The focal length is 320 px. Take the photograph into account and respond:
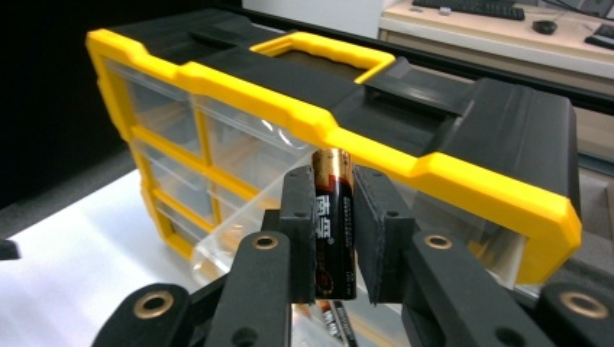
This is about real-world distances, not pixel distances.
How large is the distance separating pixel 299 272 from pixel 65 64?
1403 mm

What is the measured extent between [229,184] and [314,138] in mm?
130

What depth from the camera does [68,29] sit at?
3.546 ft

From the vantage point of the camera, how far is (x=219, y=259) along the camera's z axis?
0.14m

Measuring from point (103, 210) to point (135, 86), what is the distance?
324 millimetres

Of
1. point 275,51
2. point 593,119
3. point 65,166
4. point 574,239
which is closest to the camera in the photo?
point 574,239

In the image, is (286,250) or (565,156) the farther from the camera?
(565,156)

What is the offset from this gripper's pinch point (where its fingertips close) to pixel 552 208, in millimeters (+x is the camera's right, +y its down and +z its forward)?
(98, 9, 23)

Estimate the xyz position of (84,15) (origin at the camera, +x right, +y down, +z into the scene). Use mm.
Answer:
(-783, -559, 1103)

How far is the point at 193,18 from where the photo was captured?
0.34 metres

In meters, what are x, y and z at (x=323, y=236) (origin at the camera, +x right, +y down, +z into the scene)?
(0.005, 0.019, 0.096)

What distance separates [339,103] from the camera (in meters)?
0.20

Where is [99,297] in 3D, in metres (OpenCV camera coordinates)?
(-0.278, 0.167, 0.419)

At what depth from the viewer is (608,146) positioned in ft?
3.47

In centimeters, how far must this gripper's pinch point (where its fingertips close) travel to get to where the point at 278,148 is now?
12.3

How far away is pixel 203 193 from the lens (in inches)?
13.11

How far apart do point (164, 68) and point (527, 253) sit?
27.1 centimetres

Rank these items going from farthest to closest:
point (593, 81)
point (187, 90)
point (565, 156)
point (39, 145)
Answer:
point (39, 145) → point (593, 81) → point (187, 90) → point (565, 156)

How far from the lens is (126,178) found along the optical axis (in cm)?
60.1

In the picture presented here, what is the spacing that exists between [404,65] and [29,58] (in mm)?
1279

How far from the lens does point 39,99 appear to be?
109.4 cm

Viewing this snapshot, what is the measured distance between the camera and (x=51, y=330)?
385 mm

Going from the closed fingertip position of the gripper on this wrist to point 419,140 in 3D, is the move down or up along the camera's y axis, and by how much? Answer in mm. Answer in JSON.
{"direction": "up", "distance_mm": 26}

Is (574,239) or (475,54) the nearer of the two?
(574,239)

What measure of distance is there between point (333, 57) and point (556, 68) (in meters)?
1.05

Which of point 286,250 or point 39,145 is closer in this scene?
point 286,250

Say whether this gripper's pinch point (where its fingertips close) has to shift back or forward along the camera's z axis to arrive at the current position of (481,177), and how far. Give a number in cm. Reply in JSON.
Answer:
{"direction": "forward", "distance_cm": 3.8}
